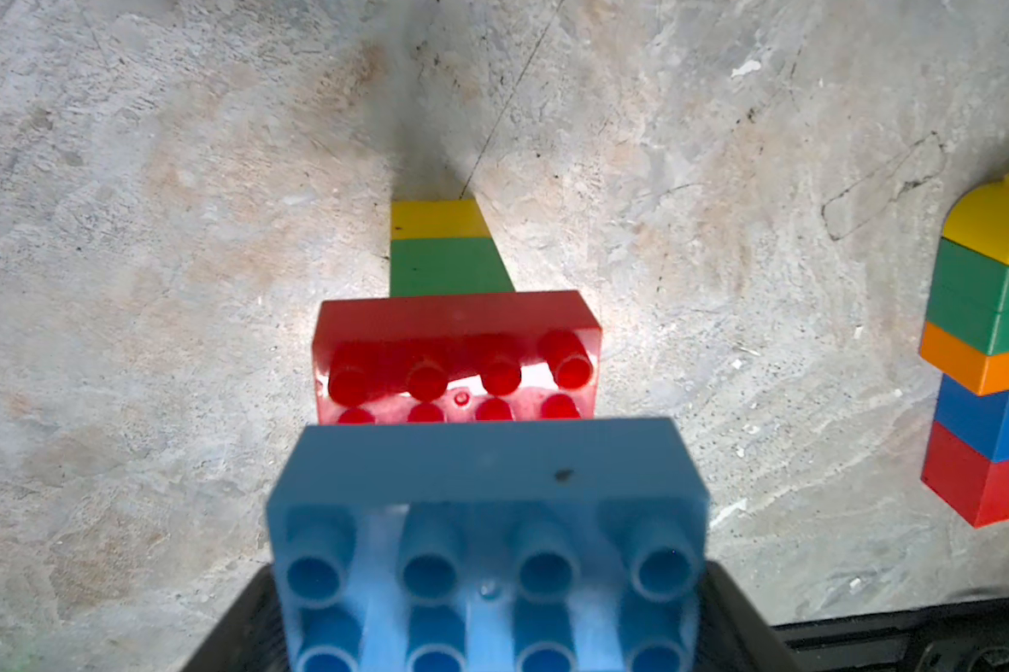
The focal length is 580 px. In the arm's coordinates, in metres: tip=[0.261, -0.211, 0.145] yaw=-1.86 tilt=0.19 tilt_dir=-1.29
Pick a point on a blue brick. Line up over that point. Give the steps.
Blue brick: pixel (483, 473)
Spot straight below the gripper: (491, 585)
Offset right in the picture ≈ -0.002 m
Offset up in the picture ≈ 0.023 m
Picture right, in the arm's axes = (cos(yaw), sin(yaw)) = (cos(-1.86), sin(-1.86)) = (-0.285, -0.958)
Picture up, in the arm's axes = (-sin(yaw), cos(yaw)) = (0.958, -0.285)
Move = offset right × picture right + offset up × picture up = -0.002 × (-0.285, -0.958) + 0.023 × (0.958, -0.285) = (0.023, -0.005) m
Goal = tip + move = (0.261, -0.211) + (0.023, -0.005) = (0.284, -0.216) m
Length of the move = √(0.023² + (-0.005)²) = 0.024 m
Lined up before moving (within 0.02 m)? 0.024 ≥ 0.02, so no
